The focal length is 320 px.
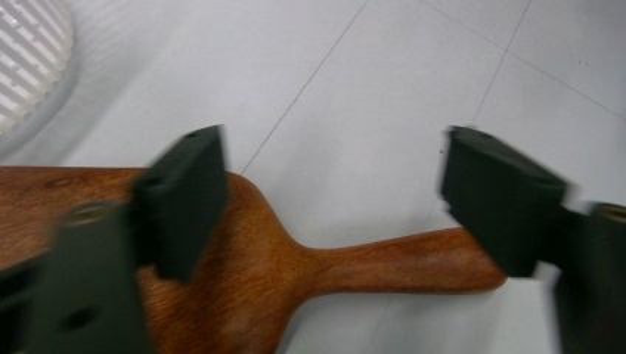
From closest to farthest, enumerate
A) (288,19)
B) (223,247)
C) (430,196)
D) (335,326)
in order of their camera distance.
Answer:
(223,247)
(335,326)
(430,196)
(288,19)

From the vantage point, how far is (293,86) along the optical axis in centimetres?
17.5

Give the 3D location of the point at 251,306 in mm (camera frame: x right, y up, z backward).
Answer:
(-21, -43, -107)

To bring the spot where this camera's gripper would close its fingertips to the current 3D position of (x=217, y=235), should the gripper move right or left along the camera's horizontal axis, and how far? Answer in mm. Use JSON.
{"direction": "left", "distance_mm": 37}

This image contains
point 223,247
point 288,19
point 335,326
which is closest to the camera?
point 223,247

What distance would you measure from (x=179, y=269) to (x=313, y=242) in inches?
3.36

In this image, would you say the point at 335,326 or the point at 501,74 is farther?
the point at 501,74

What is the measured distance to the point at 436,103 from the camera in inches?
7.25

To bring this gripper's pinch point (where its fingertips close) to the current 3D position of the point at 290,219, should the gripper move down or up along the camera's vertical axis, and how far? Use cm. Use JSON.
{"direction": "down", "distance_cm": 2.5}

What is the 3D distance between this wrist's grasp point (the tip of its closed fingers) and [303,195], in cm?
5.4

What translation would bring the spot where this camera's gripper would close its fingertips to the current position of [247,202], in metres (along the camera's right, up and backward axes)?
(-0.029, -0.014, -0.011)

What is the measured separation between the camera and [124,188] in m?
0.108

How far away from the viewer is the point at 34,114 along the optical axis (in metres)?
0.147

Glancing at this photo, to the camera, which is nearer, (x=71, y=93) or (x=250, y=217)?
(x=250, y=217)

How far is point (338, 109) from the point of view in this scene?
17.5cm

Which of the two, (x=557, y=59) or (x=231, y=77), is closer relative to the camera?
(x=231, y=77)

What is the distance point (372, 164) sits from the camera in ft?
0.552

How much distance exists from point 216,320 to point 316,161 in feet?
0.292

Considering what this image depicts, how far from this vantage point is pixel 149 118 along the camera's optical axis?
15.9cm

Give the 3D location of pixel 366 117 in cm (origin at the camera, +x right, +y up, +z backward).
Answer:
(2.9, 3.3, -17.6)

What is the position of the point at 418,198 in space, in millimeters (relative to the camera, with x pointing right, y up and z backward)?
(55, -11, -166)

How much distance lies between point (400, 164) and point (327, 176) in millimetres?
41

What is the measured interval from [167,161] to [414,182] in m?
0.125

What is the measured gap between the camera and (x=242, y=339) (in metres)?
0.105

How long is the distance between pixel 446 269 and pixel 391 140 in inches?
2.81

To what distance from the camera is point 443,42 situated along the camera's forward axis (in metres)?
0.198

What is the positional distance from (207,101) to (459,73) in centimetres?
14.8
